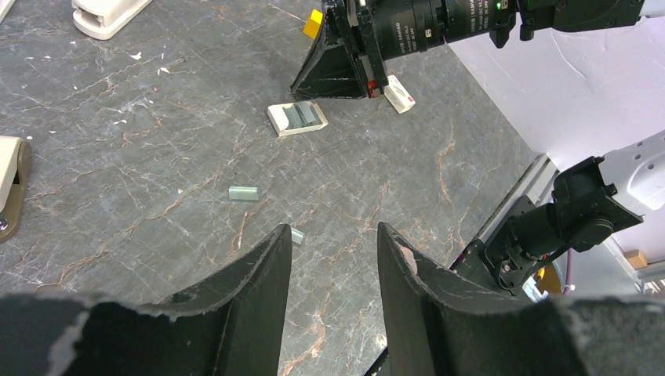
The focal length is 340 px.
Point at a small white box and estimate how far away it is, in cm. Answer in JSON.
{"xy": [395, 93], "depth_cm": 48.2}
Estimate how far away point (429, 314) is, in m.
0.064
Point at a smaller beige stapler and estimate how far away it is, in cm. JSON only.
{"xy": [15, 146], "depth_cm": 20.1}
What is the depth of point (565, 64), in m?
0.622
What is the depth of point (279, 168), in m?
0.336
